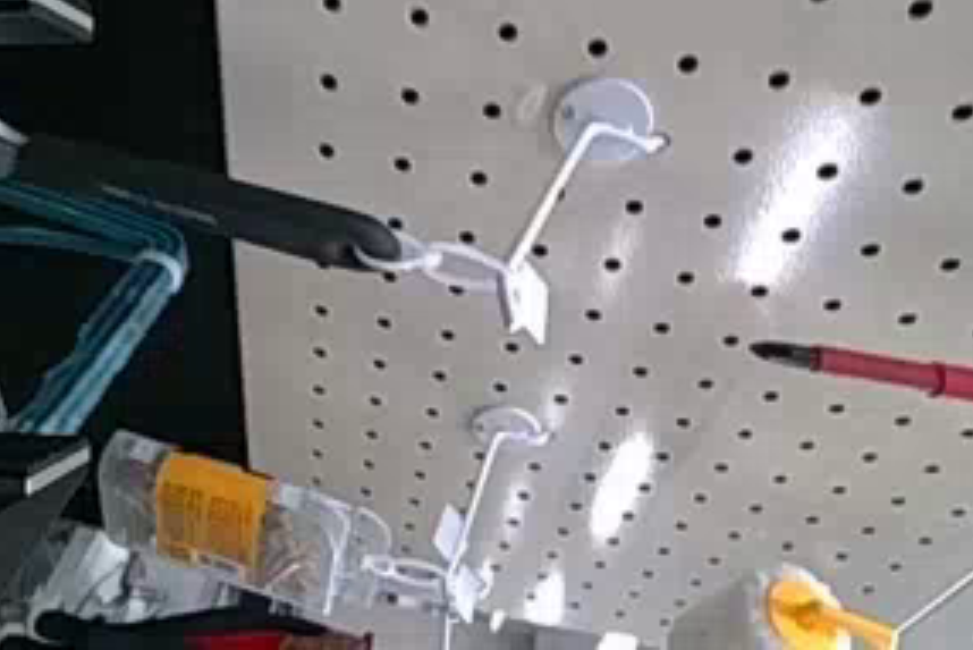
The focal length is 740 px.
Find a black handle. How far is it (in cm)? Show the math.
Location: (277, 219)
Edge pixels: (203, 228), (217, 175)
Apparent size = √((217 - 203)² + (228 - 175)²) = 55 px
Physical size ≈ 1.7 cm
Depth = focal length · physical size / apparent size = 740 · 1.7 / 55 = 22.9 cm
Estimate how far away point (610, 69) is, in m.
0.24
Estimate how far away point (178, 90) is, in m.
0.32
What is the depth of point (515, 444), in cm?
37.8
